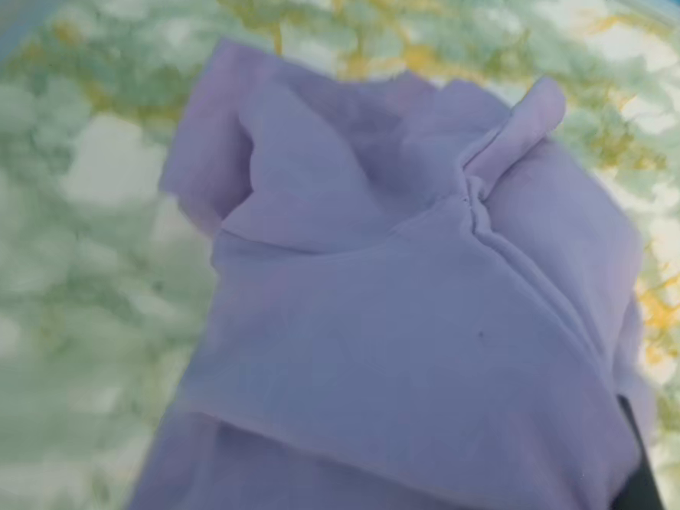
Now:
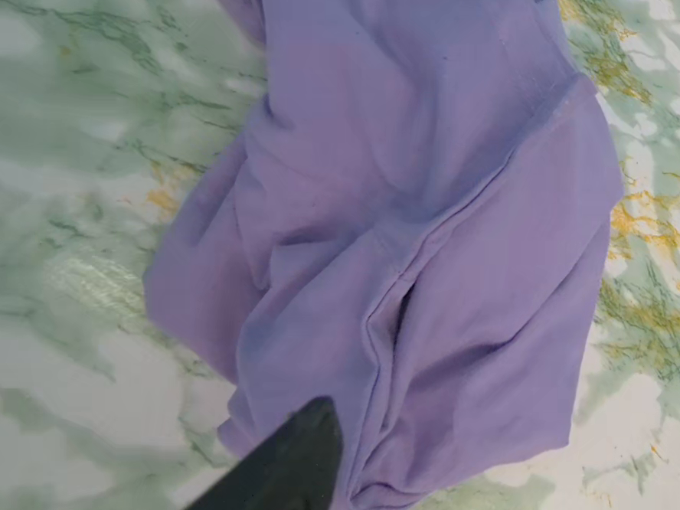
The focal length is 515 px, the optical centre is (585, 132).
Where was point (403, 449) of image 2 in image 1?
out of view
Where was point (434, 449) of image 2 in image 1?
out of view
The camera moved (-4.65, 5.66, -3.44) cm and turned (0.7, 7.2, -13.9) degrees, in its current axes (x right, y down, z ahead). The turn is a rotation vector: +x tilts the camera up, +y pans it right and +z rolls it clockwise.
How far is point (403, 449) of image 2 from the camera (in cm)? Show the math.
In image 1: out of view, so can't triangulate
Depth by eye ≈ 23.1 cm
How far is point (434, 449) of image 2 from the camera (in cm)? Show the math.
In image 1: out of view, so can't triangulate
Depth by eye ≈ 23.0 cm
